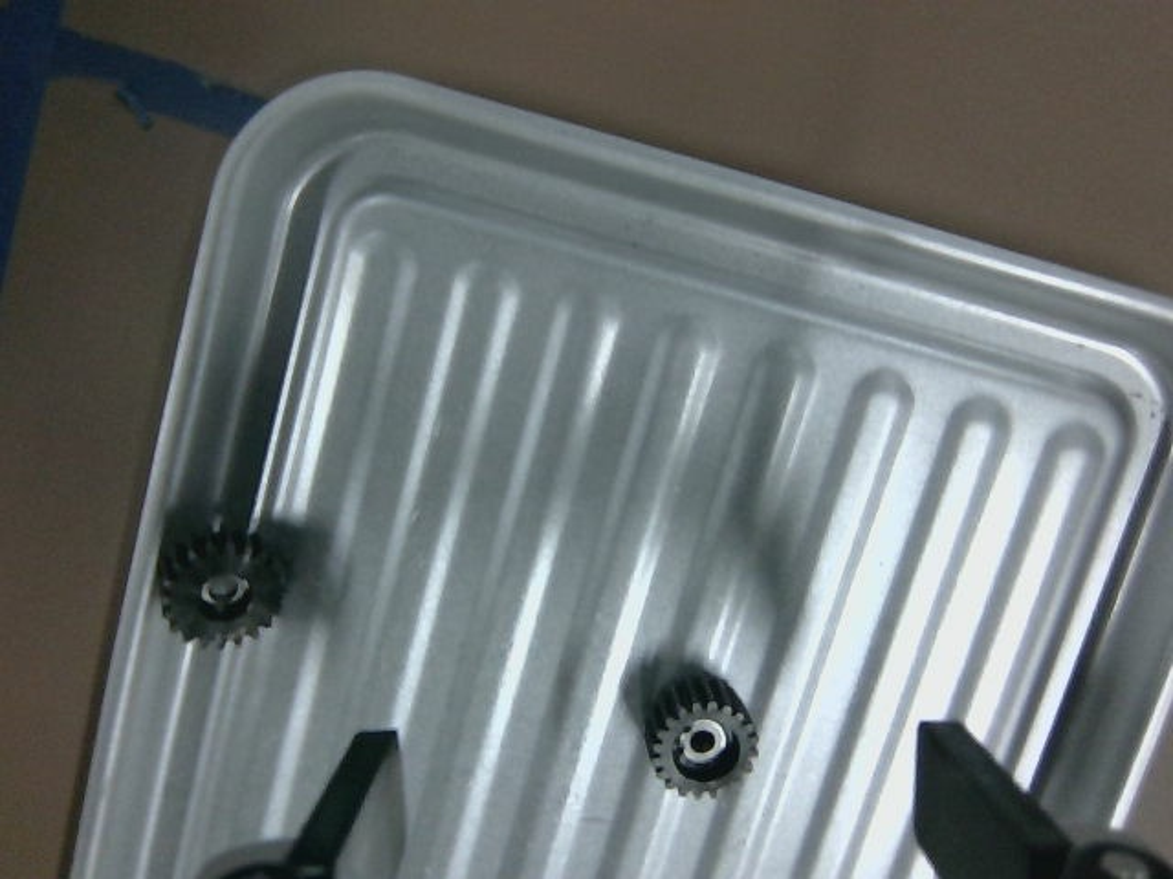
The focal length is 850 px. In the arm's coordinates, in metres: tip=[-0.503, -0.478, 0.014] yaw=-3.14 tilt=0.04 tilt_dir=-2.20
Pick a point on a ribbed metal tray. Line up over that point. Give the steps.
Ribbed metal tray: pixel (633, 411)
Spot straight below the gripper: (649, 729)
Offset right in the image: about -0.001 m
Offset up in the image: about 0.062 m
Image right, in the arm's axes = (cos(yaw), sin(yaw)) = (cos(-3.14), sin(-3.14)) = (-1.000, -0.002)
Image up, in the arm's axes = (-sin(yaw), cos(yaw)) = (0.002, -1.000)
Move = offset right * image right + offset up * image up = -0.001 * (-1.000, -0.002) + 0.062 * (0.002, -1.000) = (0.001, -0.062) m
Goal = tip + move = (-0.503, -0.478) + (0.001, -0.062) = (-0.502, -0.540) m
Length of the move = sqrt(0.001^2 + (-0.062)^2) = 0.062 m
Already lined up (within 0.02 m)? 0.062 >= 0.02, so no
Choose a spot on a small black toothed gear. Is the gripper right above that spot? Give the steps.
Small black toothed gear: pixel (699, 731)
Spot straight below the gripper: (649, 729)
Offset right in the image: about 0.010 m
Offset up in the image: about -0.002 m
Image right, in the arm's axes = (cos(yaw), sin(yaw)) = (cos(-3.14), sin(-3.14)) = (-1.000, -0.002)
Image up, in the arm's axes = (-sin(yaw), cos(yaw)) = (0.002, -1.000)
Move = offset right * image right + offset up * image up = 0.010 * (-1.000, -0.002) + (-0.002) * (0.002, -1.000) = (-0.010, 0.002) m
Goal = tip + move = (-0.503, -0.478) + (-0.010, 0.002) = (-0.513, -0.476) m
Length of the move = sqrt((-0.010)^2 + 0.002^2) = 0.010 m
Lined up (within 0.02 m)? 0.010 < 0.02, so yes
